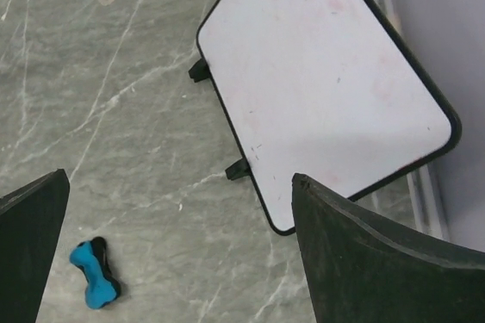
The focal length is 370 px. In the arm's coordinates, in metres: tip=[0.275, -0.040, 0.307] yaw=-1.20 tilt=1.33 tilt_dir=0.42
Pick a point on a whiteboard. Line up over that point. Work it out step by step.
Whiteboard: pixel (339, 112)
Spot straight below the gripper: (240, 265)
Gap right in the picture ≈ 0.105 m
Gap up in the picture ≈ 0.117 m
Picture right, in the arm's axes = (cos(yaw), sin(yaw)) = (cos(-1.20), sin(-1.20)) = (0.362, -0.932)
Picture up, in the arm's axes = (-sin(yaw), cos(yaw)) = (0.932, 0.362)
Move = gap right * picture right + gap up * picture up = 0.105 * (0.362, -0.932) + 0.117 * (0.932, 0.362) = (0.147, -0.056) m
Target = tip + move = (0.275, -0.040) + (0.147, -0.056) = (0.422, -0.096) m
Length of the move = sqrt(0.147^2 + (-0.056)^2) = 0.157 m
Lined up already (within 0.02 m)? 0.157 >= 0.02, so no
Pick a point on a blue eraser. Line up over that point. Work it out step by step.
Blue eraser: pixel (88, 257)
Spot straight below the gripper: (240, 265)
Gap right in the picture ≈ -0.170 m
Gap up in the picture ≈ 0.008 m
Picture right, in the arm's axes = (cos(yaw), sin(yaw)) = (cos(-1.20), sin(-1.20)) = (0.362, -0.932)
Picture up, in the arm's axes = (-sin(yaw), cos(yaw)) = (0.932, 0.362)
Move = gap right * picture right + gap up * picture up = -0.170 * (0.362, -0.932) + 0.008 * (0.932, 0.362) = (-0.054, 0.161) m
Target = tip + move = (0.275, -0.040) + (-0.054, 0.161) = (0.221, 0.121) m
Length of the move = sqrt((-0.054)^2 + 0.161^2) = 0.170 m
Lined up already (within 0.02 m)? 0.170 >= 0.02, so no
